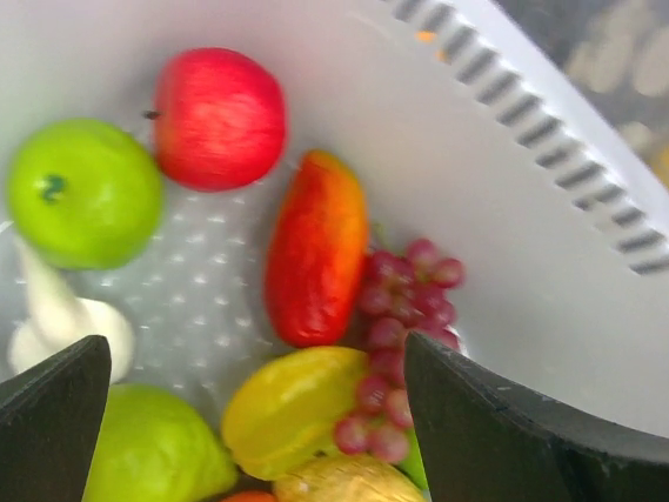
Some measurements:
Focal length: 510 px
Give me the range from the camera to the fruit at (86, 191). Use a full sentence.
The range from the camera to the fruit at (86, 191) is 233 millimetres.
Is the fruit at (86, 191) leftwards compared to the claw?
Yes
